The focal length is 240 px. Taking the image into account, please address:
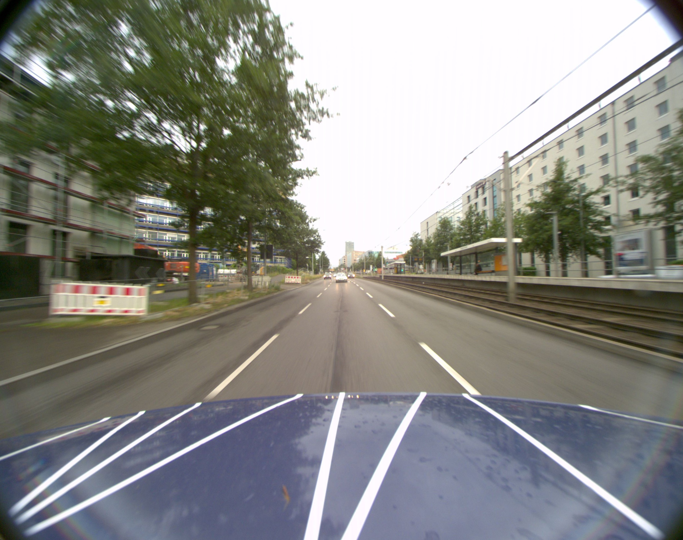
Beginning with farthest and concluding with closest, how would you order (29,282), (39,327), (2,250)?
(2,250), (29,282), (39,327)

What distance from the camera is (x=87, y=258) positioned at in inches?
604

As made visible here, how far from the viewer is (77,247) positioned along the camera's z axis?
1522 cm

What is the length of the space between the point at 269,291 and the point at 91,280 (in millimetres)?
9939

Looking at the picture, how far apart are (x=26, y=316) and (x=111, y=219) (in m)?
11.9

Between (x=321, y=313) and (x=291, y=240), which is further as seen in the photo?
(x=291, y=240)

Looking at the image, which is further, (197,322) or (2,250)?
(2,250)

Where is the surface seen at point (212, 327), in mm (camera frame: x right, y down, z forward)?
(-4133, 1752, 7619)

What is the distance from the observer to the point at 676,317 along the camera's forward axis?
7.71 metres

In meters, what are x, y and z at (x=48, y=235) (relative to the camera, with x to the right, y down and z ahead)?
(-16.76, -2.11, 13.64)

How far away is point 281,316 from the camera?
9226mm

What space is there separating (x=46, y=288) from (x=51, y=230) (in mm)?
3332

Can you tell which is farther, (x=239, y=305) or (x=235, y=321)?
(x=239, y=305)

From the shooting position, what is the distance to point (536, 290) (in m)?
15.1

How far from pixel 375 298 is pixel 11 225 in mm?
19384

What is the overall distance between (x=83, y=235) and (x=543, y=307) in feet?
87.5

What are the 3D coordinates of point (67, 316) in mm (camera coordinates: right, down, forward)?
(-7946, 1264, 6918)

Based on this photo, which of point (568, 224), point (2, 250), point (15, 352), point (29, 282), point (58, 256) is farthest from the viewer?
point (568, 224)

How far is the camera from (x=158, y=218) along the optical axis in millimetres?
54454

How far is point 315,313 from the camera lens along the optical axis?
382 inches

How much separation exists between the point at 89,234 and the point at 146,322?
1383 centimetres

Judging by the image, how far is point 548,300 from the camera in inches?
496

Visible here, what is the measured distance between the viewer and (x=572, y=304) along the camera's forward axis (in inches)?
439
